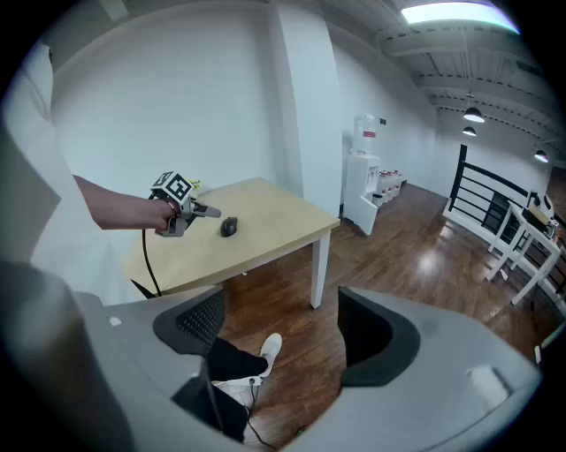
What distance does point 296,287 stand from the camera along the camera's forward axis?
102.5 cm

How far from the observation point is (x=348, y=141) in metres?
1.51

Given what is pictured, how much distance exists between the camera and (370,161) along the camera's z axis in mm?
1207

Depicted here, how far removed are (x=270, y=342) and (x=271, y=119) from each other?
5.716 feet

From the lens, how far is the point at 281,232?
1.419 feet

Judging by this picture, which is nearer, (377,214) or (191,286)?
(191,286)

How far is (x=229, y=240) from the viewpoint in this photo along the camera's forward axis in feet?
1.43

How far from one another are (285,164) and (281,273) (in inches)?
41.99

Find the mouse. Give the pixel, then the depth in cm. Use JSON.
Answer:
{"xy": [229, 226], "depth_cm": 45.3}

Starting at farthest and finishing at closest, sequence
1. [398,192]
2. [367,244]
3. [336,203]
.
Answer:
1. [398,192]
2. [336,203]
3. [367,244]

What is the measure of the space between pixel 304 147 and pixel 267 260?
3.414ft

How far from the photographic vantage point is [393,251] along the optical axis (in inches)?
46.44

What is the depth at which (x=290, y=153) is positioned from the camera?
46.76 inches

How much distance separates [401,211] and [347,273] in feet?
5.54

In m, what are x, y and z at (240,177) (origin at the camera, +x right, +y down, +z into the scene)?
(-0.391, -0.429, 1.169)

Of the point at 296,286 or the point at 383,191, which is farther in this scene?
the point at 383,191

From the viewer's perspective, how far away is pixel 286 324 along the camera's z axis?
790mm

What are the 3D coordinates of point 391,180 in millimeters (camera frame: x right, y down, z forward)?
(1904, -770, 1912)
